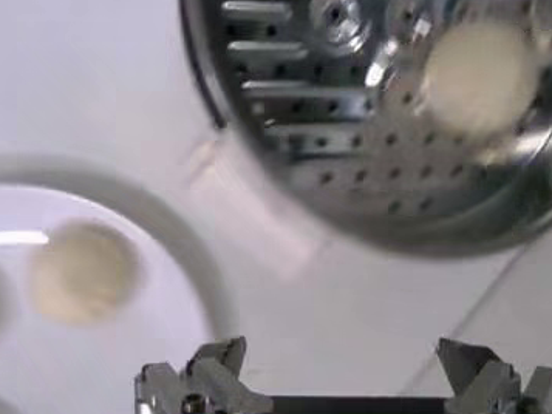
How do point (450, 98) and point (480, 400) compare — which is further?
point (450, 98)

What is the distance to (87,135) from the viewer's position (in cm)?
43.9

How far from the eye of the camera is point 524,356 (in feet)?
1.81

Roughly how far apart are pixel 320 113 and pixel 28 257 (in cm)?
27.6

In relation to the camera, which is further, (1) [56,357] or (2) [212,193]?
(1) [56,357]

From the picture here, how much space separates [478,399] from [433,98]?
0.23m

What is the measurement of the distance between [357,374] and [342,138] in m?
0.28

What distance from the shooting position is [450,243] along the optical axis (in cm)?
28.5

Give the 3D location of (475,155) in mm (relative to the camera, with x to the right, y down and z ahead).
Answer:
(144, -37, 356)

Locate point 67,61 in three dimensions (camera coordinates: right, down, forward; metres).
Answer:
(-0.168, -0.118, 0.430)

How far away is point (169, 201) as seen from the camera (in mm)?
458

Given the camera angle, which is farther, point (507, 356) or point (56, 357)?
point (507, 356)

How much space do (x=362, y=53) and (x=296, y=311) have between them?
26.1 centimetres

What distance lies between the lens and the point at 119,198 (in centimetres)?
45.0

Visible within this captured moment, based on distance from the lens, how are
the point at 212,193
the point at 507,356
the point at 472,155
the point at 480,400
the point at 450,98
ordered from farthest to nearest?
the point at 507,356 → the point at 472,155 → the point at 450,98 → the point at 212,193 → the point at 480,400

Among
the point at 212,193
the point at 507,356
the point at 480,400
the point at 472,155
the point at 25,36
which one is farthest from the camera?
the point at 507,356

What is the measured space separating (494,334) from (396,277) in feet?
0.46

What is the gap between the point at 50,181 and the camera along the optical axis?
437 millimetres

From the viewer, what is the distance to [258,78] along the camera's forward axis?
323 millimetres

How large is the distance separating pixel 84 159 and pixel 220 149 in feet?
0.71

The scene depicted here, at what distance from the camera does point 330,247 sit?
19.36 inches

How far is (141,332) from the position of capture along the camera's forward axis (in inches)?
18.16

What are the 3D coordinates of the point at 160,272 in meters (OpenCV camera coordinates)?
(-0.099, 0.057, 0.447)
